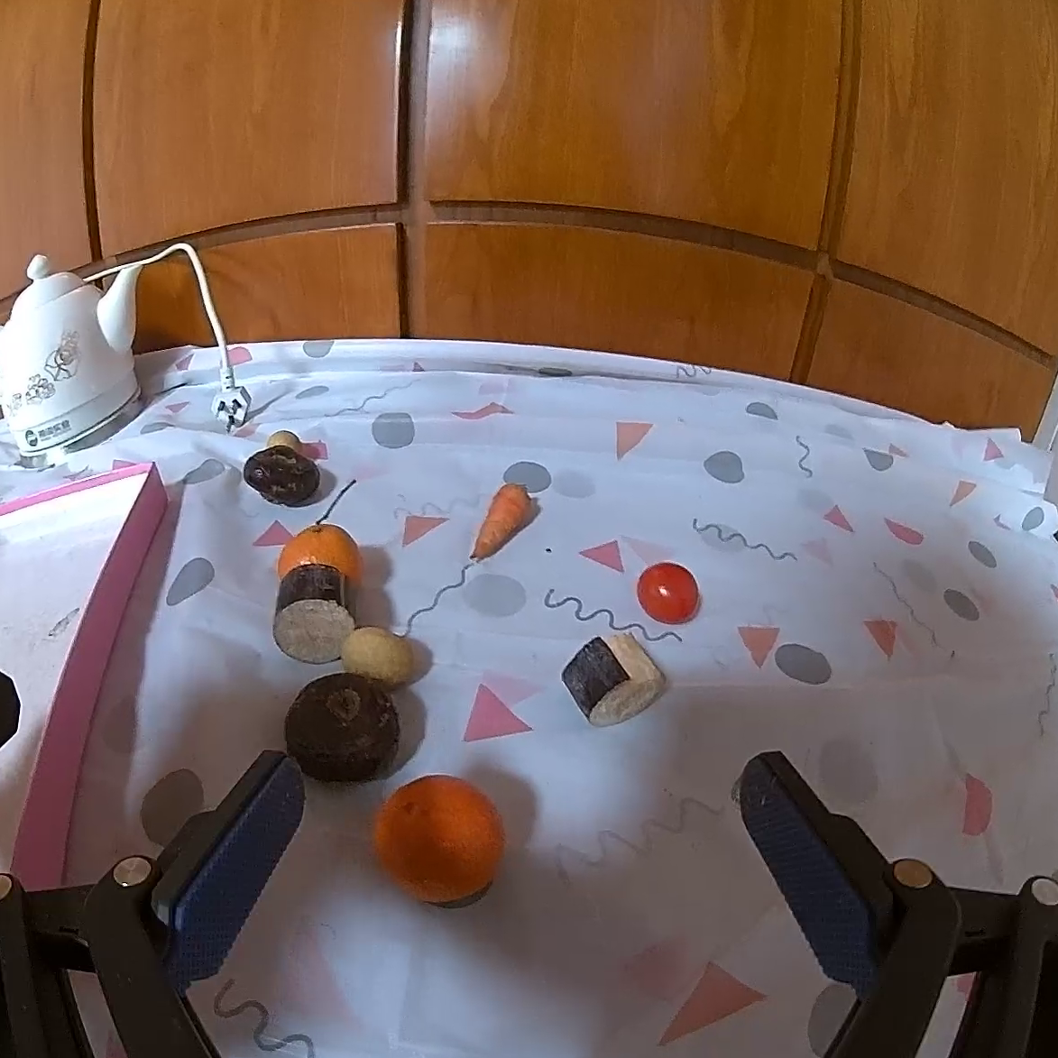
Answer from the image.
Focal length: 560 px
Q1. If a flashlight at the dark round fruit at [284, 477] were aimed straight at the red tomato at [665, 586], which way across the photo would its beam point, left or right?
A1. right

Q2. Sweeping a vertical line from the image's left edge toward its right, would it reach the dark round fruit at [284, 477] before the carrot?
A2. yes

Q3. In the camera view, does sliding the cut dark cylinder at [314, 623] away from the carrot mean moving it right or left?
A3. left

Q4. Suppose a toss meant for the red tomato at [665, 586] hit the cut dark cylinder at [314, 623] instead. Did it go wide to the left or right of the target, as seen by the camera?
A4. left

